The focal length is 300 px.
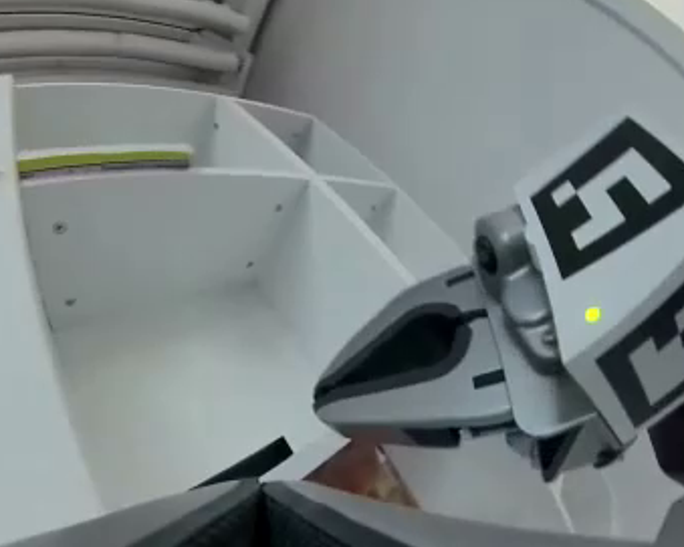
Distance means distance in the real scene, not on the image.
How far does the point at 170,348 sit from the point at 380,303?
1.056 feet

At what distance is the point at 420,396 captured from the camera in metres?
0.13

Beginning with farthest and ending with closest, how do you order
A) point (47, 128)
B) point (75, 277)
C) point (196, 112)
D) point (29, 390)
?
1. point (196, 112)
2. point (47, 128)
3. point (75, 277)
4. point (29, 390)

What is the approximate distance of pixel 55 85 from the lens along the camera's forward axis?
0.33 metres

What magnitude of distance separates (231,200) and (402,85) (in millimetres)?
862

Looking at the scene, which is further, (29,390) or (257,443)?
(257,443)

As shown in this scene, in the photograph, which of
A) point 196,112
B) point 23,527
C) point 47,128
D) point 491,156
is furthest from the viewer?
point 491,156

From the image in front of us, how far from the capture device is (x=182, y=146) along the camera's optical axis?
31.7 cm

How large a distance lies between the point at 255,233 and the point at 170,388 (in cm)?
28.3

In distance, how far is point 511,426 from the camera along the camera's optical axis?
11.1 cm

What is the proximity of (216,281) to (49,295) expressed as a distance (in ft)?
0.93

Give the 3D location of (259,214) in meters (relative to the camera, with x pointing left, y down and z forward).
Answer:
(0.126, -0.095, 0.469)

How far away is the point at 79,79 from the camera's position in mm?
746

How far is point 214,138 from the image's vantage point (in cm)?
61.8

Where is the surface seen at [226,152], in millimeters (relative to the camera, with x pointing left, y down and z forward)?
(226, -261, 601)

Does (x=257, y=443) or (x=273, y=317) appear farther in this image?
(x=273, y=317)

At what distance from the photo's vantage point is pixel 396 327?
17.1cm

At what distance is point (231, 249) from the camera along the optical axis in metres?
0.48

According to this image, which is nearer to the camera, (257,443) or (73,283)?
(73,283)

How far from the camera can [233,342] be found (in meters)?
0.48

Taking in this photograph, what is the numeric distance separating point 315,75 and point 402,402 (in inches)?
53.06

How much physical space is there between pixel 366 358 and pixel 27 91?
616 mm

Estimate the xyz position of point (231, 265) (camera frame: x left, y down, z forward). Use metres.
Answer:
(0.192, -0.019, 0.513)
